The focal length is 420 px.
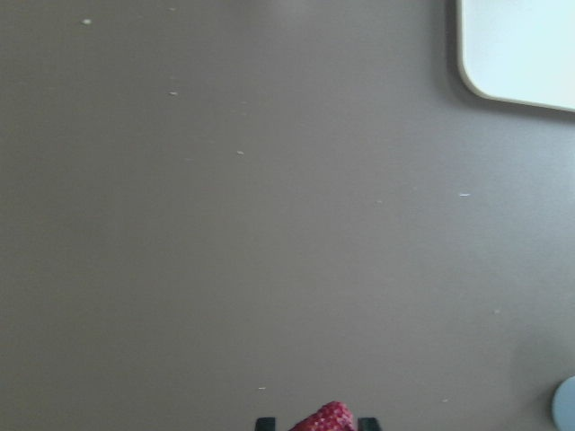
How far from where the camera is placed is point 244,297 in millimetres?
322

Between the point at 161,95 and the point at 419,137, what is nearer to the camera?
the point at 161,95

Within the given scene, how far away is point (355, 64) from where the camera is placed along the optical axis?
373 mm

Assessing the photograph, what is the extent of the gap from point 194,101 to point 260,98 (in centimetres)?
5.4

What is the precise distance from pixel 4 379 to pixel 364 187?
0.298 metres

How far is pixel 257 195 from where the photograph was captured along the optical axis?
33.4 centimetres

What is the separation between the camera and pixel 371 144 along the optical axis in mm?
368

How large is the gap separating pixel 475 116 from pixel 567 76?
13.2 centimetres

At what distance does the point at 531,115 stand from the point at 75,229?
0.433m

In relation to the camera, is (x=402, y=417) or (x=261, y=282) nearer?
(x=261, y=282)

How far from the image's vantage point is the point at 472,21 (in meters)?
0.413

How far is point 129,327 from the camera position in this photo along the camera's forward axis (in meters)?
0.297

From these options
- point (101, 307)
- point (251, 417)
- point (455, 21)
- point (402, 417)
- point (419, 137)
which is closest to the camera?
point (101, 307)

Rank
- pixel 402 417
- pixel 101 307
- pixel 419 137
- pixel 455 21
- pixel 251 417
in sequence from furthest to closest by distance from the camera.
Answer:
pixel 455 21 > pixel 419 137 > pixel 402 417 > pixel 251 417 > pixel 101 307

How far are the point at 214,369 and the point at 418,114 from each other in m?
0.282

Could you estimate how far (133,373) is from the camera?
0.295 meters

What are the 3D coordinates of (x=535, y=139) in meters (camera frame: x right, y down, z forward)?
(0.250, -0.079, 0.422)

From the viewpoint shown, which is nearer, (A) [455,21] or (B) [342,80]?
(B) [342,80]

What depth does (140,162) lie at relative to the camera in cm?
31.2

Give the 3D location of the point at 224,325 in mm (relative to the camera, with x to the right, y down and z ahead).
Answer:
(-48, 81, 316)

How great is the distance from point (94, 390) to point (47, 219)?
0.123m

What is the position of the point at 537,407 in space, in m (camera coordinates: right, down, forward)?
(0.233, 0.177, 0.387)

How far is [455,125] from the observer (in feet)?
1.298
